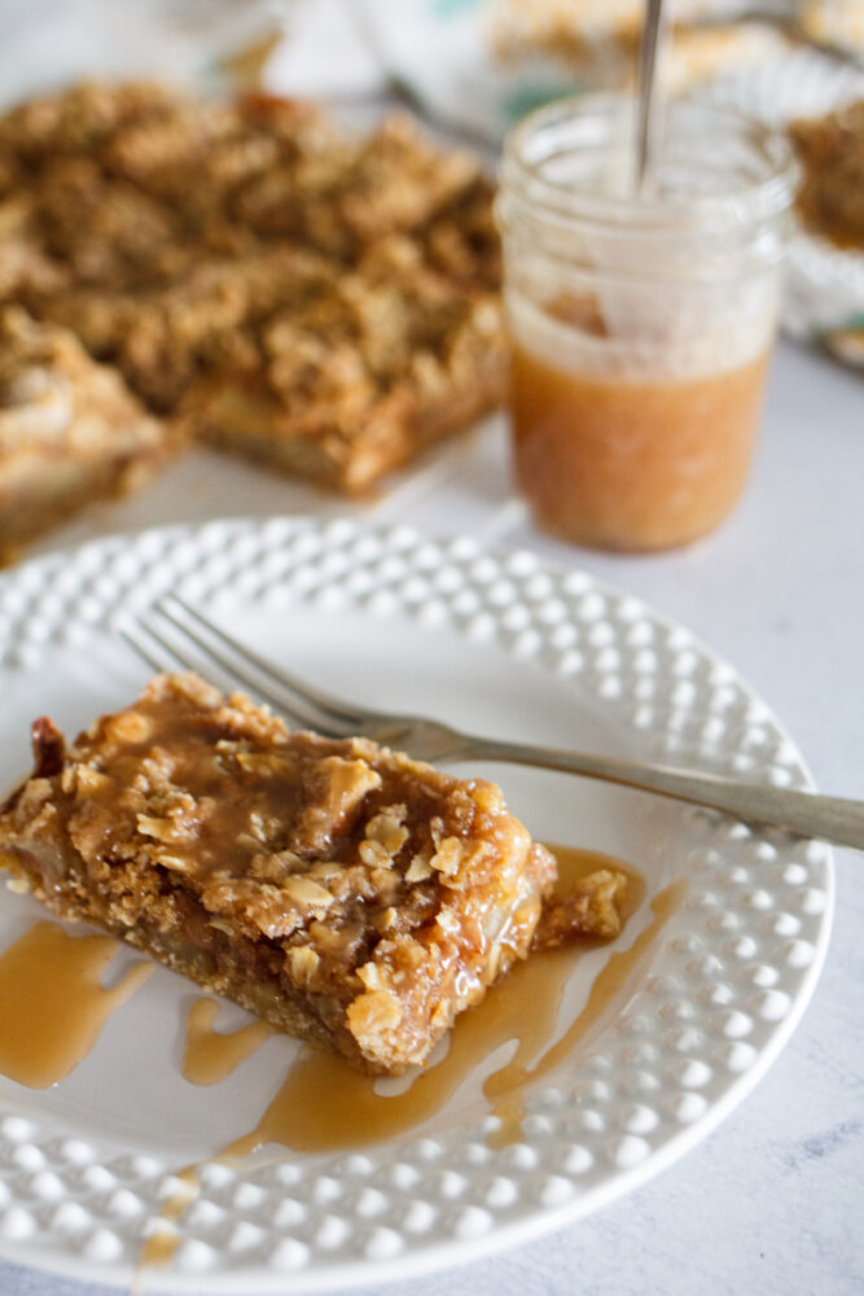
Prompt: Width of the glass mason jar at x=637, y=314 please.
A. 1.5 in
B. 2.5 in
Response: B.

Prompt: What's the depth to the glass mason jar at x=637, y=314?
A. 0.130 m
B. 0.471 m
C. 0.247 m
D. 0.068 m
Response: B.

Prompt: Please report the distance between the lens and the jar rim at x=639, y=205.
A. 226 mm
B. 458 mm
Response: B.

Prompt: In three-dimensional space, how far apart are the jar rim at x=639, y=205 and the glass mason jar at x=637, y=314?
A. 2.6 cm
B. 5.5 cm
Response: A.

